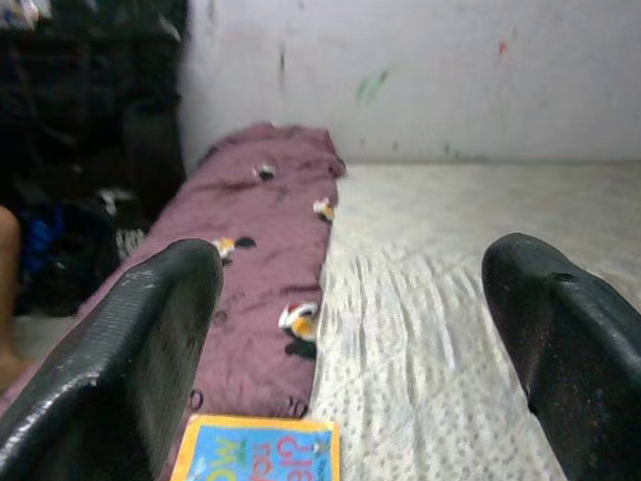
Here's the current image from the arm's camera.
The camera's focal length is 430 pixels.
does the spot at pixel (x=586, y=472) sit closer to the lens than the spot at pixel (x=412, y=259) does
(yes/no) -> Yes
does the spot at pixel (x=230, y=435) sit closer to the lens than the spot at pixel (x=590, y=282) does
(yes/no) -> No
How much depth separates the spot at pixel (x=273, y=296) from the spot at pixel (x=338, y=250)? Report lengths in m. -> About 0.187 m
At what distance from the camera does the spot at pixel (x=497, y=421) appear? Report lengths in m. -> About 0.521 m
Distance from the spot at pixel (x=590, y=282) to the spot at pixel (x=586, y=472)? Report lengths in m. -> About 0.030 m
